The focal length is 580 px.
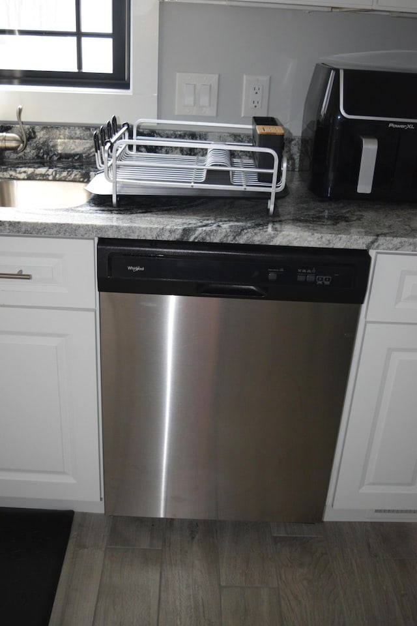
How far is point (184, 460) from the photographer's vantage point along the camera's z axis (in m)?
1.52

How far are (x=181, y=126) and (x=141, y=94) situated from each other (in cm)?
15

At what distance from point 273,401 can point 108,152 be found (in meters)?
0.72

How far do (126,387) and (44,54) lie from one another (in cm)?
113

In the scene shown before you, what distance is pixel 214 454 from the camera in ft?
4.95

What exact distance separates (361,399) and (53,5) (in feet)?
4.87

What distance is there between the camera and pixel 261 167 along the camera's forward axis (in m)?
1.49

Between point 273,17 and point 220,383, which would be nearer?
point 220,383

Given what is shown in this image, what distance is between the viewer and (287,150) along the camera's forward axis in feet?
5.99

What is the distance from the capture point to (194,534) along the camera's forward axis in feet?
5.37

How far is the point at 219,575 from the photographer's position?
1.52 m

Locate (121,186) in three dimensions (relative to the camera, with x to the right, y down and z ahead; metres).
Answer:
(-0.21, -0.30, 1.40)

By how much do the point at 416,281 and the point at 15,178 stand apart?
116 centimetres

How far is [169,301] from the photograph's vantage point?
1.33 meters

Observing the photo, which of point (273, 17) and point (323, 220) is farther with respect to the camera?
point (273, 17)

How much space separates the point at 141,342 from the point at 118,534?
0.61 metres

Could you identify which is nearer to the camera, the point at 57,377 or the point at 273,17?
the point at 57,377

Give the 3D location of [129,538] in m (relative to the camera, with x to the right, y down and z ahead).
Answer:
(-0.22, 0.62, 1.61)

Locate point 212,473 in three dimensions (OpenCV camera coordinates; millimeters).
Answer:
(11, 423, 1538)

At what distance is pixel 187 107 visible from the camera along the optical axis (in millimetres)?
1791

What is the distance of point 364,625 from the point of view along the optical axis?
1.40 meters
